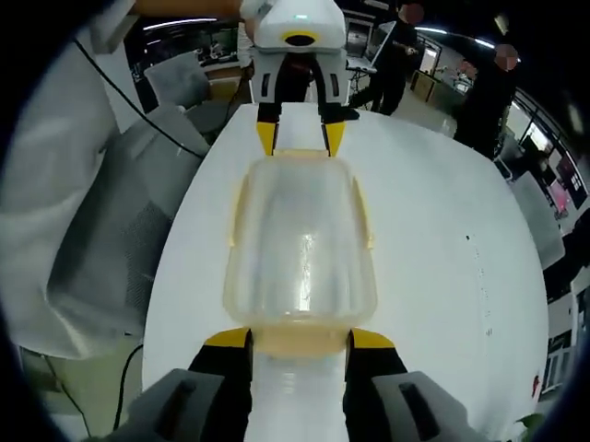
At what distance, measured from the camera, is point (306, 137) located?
422 mm

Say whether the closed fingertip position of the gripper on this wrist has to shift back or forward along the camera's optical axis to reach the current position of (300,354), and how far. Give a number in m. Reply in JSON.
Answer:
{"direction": "back", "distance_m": 0.021}

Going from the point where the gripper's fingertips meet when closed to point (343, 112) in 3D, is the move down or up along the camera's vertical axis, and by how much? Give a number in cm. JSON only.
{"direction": "up", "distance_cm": 18.3}

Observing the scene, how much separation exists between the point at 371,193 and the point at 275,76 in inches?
10.37

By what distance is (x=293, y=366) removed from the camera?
199 mm

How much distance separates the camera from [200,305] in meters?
0.232

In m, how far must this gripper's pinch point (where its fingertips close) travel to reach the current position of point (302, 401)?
0.156

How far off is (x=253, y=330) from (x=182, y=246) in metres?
0.235

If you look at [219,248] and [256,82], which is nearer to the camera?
[256,82]

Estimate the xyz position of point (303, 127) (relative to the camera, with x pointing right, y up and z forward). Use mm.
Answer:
(19, 280, 448)

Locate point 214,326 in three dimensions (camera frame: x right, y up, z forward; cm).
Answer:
(-10.7, -12.0, 21.9)

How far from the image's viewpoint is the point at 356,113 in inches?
19.48

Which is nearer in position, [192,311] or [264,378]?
[264,378]

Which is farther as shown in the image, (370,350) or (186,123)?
(186,123)

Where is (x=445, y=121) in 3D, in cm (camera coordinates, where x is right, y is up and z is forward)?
(292.4, 224.3, 245.7)

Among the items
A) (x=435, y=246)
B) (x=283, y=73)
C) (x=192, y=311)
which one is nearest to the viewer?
(x=283, y=73)

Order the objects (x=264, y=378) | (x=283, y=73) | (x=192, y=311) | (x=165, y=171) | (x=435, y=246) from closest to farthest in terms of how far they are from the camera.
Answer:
1. (x=283, y=73)
2. (x=264, y=378)
3. (x=192, y=311)
4. (x=435, y=246)
5. (x=165, y=171)

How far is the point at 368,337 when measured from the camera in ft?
0.296

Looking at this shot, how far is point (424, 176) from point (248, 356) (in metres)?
0.493

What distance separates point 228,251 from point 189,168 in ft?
0.788

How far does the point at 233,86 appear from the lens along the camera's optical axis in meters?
1.096

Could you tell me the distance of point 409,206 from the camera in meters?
0.328

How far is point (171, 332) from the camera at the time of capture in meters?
0.207

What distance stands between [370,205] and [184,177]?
1.242ft

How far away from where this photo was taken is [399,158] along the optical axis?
1.327 feet

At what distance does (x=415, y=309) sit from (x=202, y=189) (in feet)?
1.377

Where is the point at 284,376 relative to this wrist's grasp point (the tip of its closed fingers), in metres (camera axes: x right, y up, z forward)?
(-0.026, -0.117, 0.065)
